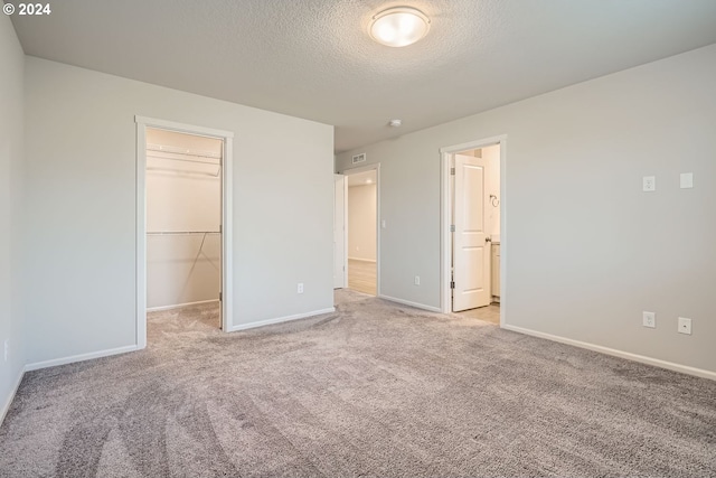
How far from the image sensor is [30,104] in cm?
269

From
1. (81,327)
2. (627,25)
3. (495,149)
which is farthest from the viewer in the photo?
(495,149)

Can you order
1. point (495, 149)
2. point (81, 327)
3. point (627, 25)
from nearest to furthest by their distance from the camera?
point (627, 25) < point (81, 327) < point (495, 149)

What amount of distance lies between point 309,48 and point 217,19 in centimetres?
64

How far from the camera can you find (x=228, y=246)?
145 inches

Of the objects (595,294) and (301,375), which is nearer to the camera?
(301,375)

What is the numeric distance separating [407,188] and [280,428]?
3665 mm

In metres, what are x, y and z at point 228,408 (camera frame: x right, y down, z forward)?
(-0.79, 1.03, 2.12)

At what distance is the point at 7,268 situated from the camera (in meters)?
2.16

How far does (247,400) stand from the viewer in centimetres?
223

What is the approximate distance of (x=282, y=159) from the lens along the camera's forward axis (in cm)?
409

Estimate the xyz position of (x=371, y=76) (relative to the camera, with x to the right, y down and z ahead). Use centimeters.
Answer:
(12, -140, 301)

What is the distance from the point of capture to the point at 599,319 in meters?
3.11

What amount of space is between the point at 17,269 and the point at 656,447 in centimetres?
405

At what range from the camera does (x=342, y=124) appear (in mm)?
4453

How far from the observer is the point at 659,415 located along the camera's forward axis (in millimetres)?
2033

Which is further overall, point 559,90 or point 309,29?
point 559,90

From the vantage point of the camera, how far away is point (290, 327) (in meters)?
3.87

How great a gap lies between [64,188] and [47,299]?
0.89 m

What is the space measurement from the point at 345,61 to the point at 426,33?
2.33 feet

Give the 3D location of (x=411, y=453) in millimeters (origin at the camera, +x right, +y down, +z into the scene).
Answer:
(257, 1040, 1690)

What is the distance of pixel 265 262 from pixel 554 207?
10.1ft

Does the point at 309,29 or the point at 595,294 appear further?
the point at 595,294
